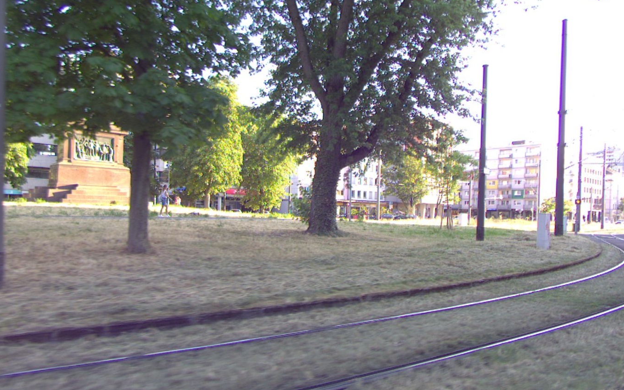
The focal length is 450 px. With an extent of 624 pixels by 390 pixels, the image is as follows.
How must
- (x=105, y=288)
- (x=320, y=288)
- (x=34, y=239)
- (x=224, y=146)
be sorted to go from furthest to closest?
(x=224, y=146) > (x=34, y=239) > (x=320, y=288) > (x=105, y=288)

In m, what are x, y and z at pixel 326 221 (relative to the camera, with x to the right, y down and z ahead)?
(0.52, 0.94, 16.81)

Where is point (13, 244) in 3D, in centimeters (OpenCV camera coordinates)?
(-638, 101, 926)

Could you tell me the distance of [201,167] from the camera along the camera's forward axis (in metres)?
49.7

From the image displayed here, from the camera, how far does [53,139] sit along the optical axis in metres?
11.4

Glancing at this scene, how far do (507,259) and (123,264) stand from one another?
9.55 m

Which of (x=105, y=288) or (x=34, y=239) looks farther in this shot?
(x=34, y=239)

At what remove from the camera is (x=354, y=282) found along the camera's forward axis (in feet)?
25.5

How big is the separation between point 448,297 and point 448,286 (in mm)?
1007

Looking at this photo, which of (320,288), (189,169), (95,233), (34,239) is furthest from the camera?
(189,169)

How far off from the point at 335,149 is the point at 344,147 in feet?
2.02

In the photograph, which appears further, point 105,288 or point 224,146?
point 224,146

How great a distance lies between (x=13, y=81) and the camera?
777cm

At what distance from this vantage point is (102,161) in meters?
31.8

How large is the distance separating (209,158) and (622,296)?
43720mm

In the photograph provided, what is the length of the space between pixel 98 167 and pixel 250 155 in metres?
30.9

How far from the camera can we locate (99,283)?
6318 mm

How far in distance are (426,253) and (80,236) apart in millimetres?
8722

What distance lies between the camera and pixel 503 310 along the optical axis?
6831 millimetres

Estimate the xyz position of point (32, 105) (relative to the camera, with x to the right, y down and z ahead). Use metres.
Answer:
(-4.31, -1.33, 6.78)

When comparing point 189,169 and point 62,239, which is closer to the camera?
point 62,239

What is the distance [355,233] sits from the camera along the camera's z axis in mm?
16065

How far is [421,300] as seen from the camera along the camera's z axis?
7331 millimetres
